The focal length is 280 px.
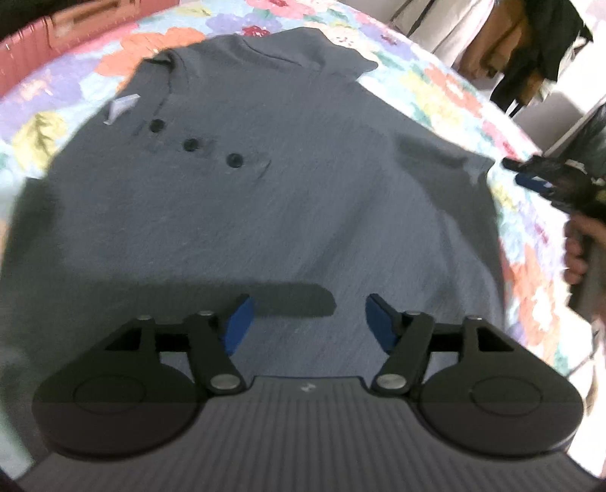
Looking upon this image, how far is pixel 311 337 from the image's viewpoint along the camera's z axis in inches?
6.10

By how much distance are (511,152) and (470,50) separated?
61.0cm

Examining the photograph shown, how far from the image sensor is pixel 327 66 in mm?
278

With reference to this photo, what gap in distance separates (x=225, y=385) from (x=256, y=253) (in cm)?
10.9

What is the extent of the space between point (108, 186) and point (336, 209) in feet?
0.505

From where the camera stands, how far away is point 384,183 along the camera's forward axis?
0.221 m

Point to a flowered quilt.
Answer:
[447,87]

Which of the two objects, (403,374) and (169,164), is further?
(169,164)

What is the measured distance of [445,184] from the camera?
256 millimetres

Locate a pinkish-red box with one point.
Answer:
[57, 42]

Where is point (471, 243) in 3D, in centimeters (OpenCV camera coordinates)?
(15.4, -0.2, 23.3)

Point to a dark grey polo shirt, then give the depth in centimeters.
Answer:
[265, 182], 18.7 centimeters

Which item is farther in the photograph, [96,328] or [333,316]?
[333,316]

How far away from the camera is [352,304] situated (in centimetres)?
17.0

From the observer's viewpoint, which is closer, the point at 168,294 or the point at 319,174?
the point at 168,294

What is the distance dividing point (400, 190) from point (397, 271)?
0.074 metres

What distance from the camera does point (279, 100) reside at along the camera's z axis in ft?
0.749

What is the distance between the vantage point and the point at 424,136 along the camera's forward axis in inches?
10.99

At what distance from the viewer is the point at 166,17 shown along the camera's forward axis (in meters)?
0.281

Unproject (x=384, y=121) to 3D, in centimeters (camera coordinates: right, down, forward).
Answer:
(8.1, -12.6, 26.6)
